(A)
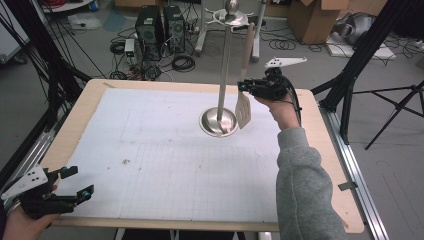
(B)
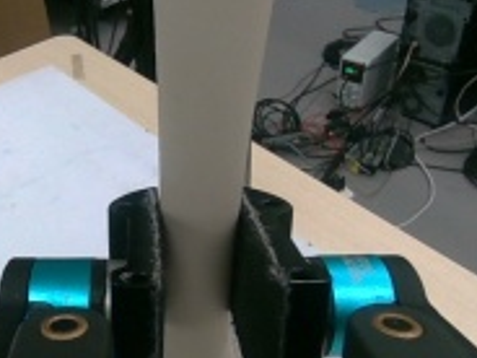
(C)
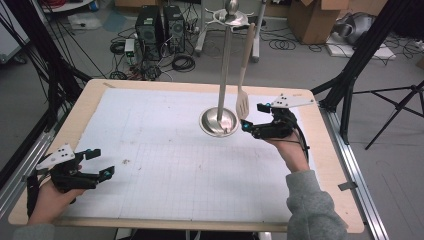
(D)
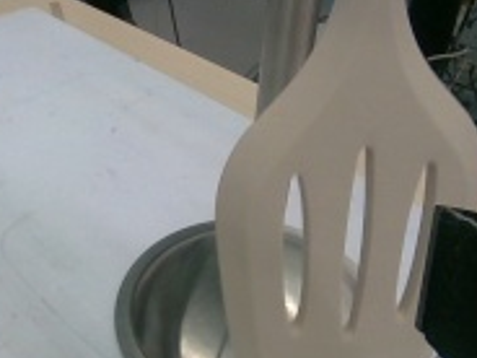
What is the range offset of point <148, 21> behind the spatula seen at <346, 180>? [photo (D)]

1.973m

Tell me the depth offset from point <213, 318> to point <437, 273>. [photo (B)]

0.308m

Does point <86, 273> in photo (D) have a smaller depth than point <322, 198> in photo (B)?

yes

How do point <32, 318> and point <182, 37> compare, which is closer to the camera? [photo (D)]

point <32, 318>

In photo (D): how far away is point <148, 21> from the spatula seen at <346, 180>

2.094m

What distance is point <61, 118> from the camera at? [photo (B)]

0.549m

